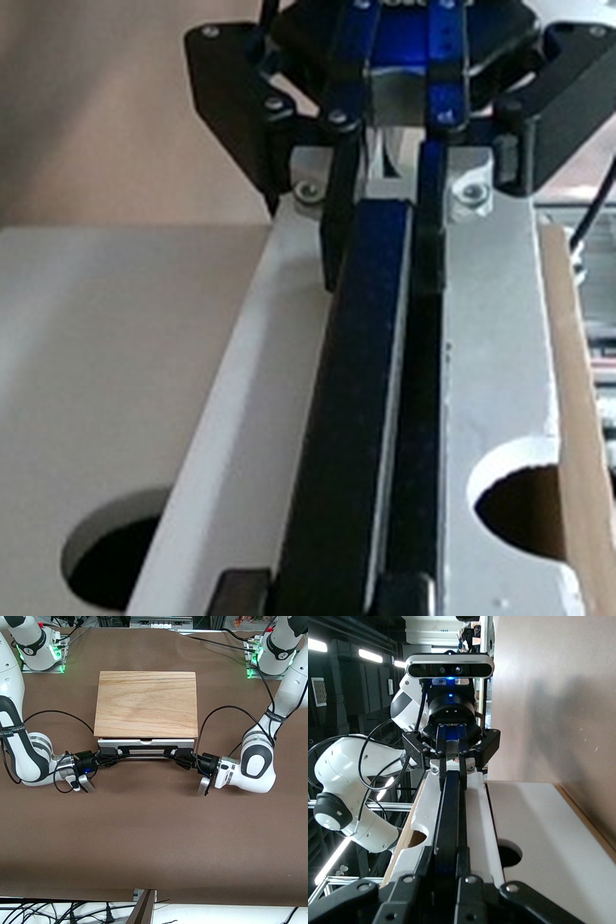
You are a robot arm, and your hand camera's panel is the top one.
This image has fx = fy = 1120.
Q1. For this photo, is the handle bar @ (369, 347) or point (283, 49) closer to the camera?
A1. It looks like the handle bar @ (369, 347) is nearer.

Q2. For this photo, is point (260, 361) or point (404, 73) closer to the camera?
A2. It looks like point (260, 361) is nearer.

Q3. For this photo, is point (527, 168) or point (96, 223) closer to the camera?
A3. It looks like point (527, 168) is nearer.

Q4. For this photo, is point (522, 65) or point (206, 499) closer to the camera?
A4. It looks like point (206, 499) is nearer.

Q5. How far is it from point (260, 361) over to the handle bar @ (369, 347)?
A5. Roughly 54 millimetres in a straight line.

